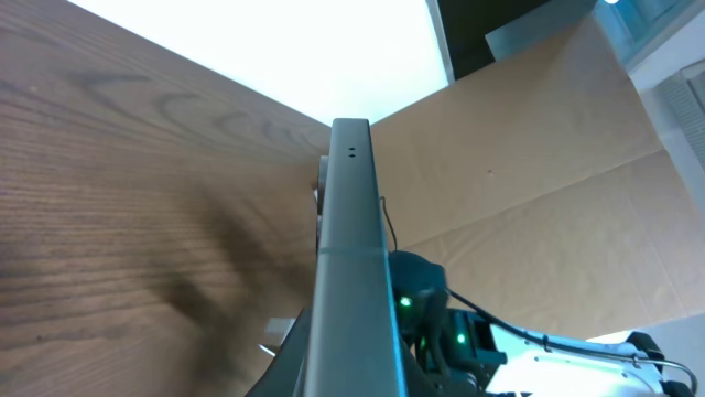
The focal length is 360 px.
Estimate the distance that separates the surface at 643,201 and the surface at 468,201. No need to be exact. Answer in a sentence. I'd say 17 in.
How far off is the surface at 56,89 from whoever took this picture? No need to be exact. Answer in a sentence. I'd estimate 13 in.
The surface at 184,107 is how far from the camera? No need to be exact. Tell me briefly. 19 in, roughly.
